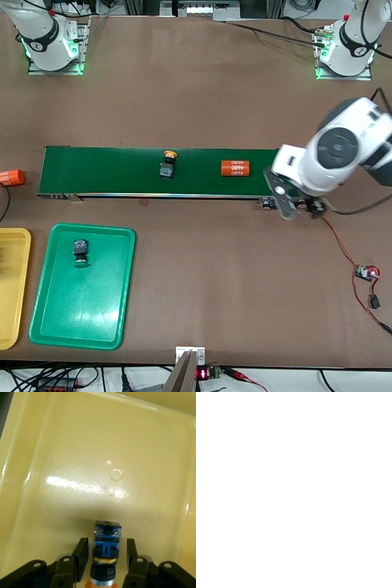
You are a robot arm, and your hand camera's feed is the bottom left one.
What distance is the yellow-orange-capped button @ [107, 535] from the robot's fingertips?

0.013 metres

